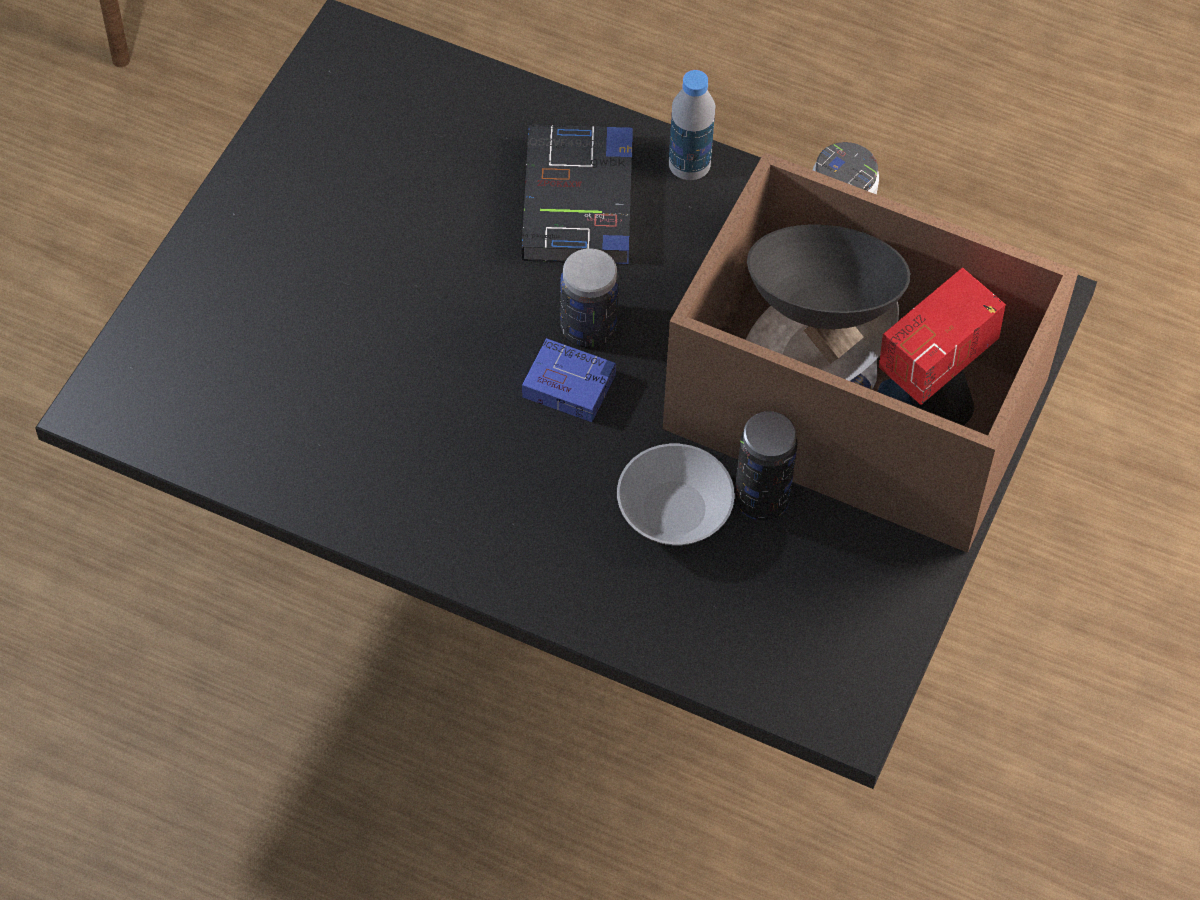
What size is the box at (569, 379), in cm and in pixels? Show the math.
Physical size ≈ 9.3 cm
Edge pixels: (532, 366), (606, 393)
Size in the image = √((606 − 532)² + (393 − 366)²) = 79 px
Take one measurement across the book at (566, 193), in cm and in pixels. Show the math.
Physical size ≈ 12.8 cm
Edge pixels: (525, 192), (630, 196)
Size in the image = √((630 − 525)² + (196 − 192)²) = 105 px
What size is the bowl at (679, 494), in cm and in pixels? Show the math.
Physical size ≈ 13.2 cm
Edge pixels: (617, 494), (733, 494)
Size in the image = 733 − 617 = 116 px
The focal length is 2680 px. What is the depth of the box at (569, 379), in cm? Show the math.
Depth = focal length × physical size / size in the image = 2680 × 9.3 / 79 = 315.5 cm
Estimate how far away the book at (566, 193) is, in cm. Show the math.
Depth = focal length × physical size / size in the image = 2680 × 12.8 / 105 = 326.7 cm
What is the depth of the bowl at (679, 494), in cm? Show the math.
Depth = focal length × physical size / size in the image = 2680 × 13.2 / 116 = 305.0 cm
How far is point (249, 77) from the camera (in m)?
4.251
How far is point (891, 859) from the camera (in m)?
3.561
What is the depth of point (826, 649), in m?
2.959
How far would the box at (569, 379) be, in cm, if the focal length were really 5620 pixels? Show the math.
Depth = focal length × physical size / size in the image = 5620 × 9.3 / 79 = 661.6 cm
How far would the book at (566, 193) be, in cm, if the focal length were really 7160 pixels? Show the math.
Depth = focal length × physical size / size in the image = 7160 × 12.8 / 105 = 872.8 cm
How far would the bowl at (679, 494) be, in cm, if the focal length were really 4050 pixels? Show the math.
Depth = focal length × physical size / size in the image = 4050 × 13.2 / 116 = 460.9 cm
